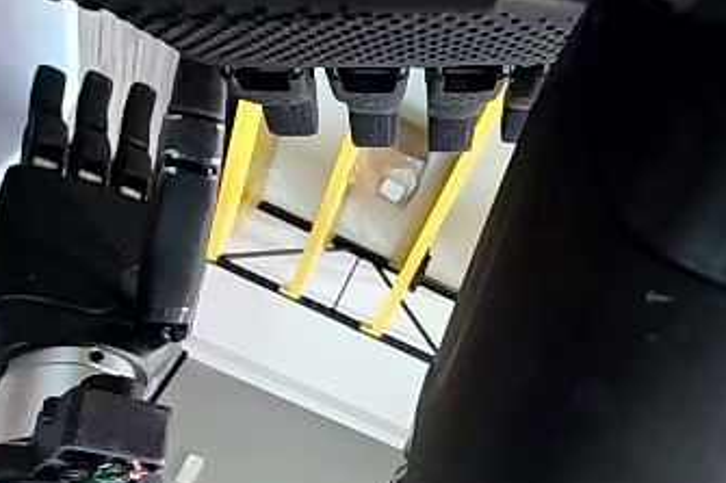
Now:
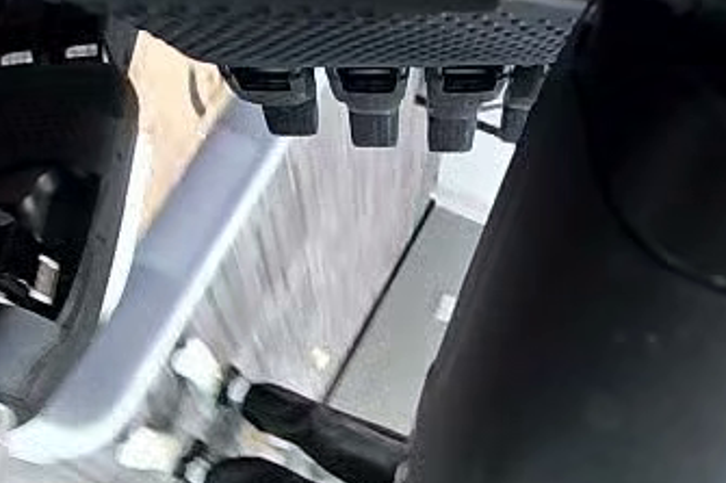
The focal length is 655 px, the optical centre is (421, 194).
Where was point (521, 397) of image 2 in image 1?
on the gripper
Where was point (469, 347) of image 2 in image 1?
on the gripper
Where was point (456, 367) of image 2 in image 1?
on the gripper
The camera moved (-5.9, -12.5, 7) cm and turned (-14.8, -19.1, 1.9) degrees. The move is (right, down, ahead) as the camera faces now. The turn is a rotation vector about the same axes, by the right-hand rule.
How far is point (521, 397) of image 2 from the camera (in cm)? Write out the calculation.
In image 1: it moves with the camera, so can't triangulate
Depth ≈ 6.8 cm
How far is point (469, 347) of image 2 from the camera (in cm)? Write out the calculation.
In image 1: it moves with the camera, so can't triangulate
Depth ≈ 7.5 cm
